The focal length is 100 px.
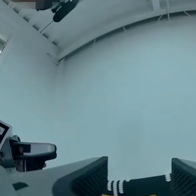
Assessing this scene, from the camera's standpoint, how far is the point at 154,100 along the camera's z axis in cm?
82.2

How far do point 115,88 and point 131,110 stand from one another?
32.8 centimetres

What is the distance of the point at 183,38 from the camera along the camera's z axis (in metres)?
0.837

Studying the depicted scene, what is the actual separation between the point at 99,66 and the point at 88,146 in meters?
1.031

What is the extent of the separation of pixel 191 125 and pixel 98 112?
3.173 feet

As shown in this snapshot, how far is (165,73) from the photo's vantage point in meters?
0.838

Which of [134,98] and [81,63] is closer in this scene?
[134,98]

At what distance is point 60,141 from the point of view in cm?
140.9

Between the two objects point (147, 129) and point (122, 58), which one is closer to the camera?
point (147, 129)

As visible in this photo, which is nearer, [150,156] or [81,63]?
[150,156]

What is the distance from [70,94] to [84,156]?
0.870 meters

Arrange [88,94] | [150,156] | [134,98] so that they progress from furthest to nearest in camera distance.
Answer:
1. [88,94]
2. [134,98]
3. [150,156]

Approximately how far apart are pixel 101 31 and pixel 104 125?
4.399ft

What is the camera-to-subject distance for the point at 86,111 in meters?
1.276

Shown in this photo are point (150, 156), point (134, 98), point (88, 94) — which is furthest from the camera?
point (88, 94)

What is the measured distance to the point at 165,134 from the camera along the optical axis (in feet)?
2.182

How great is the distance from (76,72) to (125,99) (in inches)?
38.82

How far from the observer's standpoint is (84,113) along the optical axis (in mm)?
1288

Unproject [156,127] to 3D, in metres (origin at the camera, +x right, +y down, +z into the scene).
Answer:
(0.488, 0.257, 0.735)

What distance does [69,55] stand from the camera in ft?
6.413

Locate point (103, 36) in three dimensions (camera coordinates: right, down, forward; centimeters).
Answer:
(2.4, -102.5, 161.1)

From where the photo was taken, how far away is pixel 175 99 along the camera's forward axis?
70.2cm

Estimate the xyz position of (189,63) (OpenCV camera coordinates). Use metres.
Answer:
(0.874, -0.401, 0.718)
